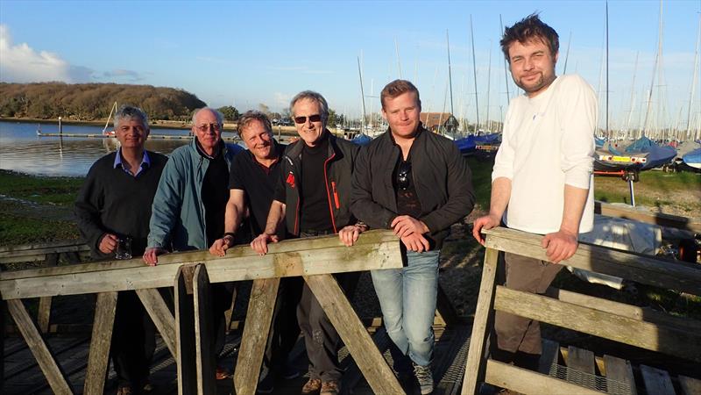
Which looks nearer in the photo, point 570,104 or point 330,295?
point 570,104

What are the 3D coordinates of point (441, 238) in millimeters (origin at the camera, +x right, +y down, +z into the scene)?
(610, 274, 3387)

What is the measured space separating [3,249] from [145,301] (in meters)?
3.05

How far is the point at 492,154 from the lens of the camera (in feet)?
103

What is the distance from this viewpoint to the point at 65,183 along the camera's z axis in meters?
22.8

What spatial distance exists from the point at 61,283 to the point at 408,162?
2.86m

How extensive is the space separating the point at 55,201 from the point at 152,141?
53878 mm

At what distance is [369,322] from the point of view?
562 cm

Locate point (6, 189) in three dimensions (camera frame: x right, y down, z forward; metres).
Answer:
(-13.53, -0.33, 19.80)

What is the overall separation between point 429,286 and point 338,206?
926 millimetres

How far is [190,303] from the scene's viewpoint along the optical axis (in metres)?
3.59

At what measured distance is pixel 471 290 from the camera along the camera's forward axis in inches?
311

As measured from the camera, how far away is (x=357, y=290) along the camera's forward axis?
8.28 metres

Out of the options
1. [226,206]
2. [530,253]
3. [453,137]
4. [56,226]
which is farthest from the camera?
[453,137]

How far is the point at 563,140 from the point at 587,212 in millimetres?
507

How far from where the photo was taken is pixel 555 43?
2939 millimetres

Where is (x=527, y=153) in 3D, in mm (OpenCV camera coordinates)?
(1071, -268, 3053)

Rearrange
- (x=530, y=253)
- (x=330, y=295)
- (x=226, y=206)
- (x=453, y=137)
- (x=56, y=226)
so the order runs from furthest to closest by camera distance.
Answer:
(x=453, y=137), (x=56, y=226), (x=226, y=206), (x=330, y=295), (x=530, y=253)

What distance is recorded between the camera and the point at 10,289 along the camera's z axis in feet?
13.4

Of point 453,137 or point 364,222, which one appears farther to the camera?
point 453,137

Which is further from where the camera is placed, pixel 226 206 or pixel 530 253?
pixel 226 206

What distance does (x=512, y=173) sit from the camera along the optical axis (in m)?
3.24

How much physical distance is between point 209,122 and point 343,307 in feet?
7.16
